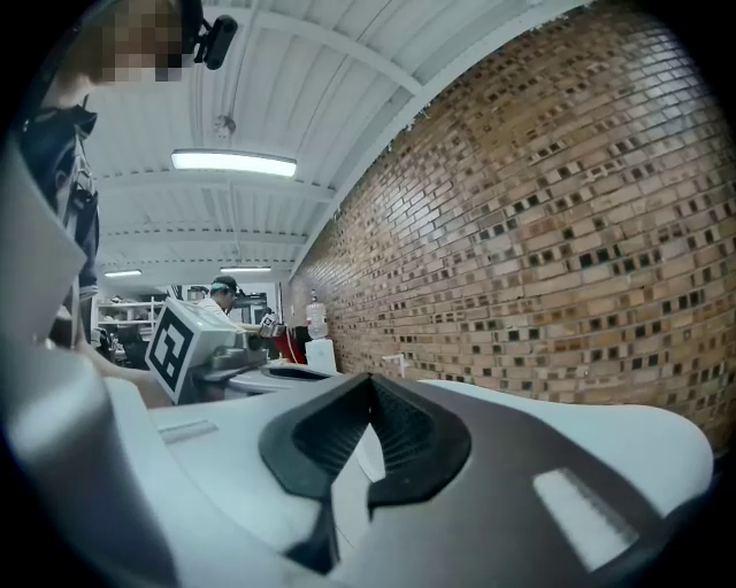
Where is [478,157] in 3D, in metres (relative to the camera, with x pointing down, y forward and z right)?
(-0.682, 0.688, 0.548)

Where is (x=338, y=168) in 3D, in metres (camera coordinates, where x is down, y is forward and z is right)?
(-1.547, 1.934, -0.435)

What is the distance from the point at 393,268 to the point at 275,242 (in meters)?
3.011

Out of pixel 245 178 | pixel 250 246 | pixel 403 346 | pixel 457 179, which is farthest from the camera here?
pixel 250 246

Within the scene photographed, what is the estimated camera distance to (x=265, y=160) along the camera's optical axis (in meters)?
1.152

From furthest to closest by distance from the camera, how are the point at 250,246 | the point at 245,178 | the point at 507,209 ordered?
the point at 250,246 → the point at 245,178 → the point at 507,209

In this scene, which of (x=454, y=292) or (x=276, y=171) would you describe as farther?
(x=276, y=171)

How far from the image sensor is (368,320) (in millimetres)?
1571

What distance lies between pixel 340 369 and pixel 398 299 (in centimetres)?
147.9

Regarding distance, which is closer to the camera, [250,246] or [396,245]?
[396,245]

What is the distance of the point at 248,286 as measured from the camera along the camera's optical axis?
417.9 cm

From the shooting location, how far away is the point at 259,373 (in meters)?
0.132

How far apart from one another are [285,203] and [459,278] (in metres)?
2.729

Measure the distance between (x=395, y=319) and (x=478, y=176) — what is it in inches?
41.41

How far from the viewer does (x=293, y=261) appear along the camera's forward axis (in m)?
4.670

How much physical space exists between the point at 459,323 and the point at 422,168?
3.281 feet

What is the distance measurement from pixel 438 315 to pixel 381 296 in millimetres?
547

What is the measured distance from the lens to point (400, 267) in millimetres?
1210

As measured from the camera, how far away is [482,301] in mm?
757

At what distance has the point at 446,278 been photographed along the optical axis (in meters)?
0.918

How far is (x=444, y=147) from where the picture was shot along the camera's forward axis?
2.753 ft

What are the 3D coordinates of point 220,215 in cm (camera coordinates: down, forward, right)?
(-121.5, 217.3, -249.2)

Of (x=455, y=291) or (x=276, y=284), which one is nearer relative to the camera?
(x=455, y=291)
